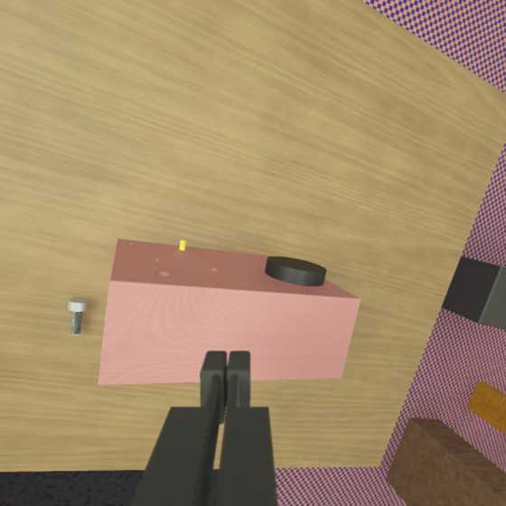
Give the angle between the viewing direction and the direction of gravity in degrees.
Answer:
23 deg
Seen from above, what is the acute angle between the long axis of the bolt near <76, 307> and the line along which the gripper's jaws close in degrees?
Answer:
80 deg
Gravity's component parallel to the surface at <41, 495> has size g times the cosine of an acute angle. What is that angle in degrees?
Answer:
0 deg
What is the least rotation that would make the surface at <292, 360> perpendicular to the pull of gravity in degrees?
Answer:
0 deg
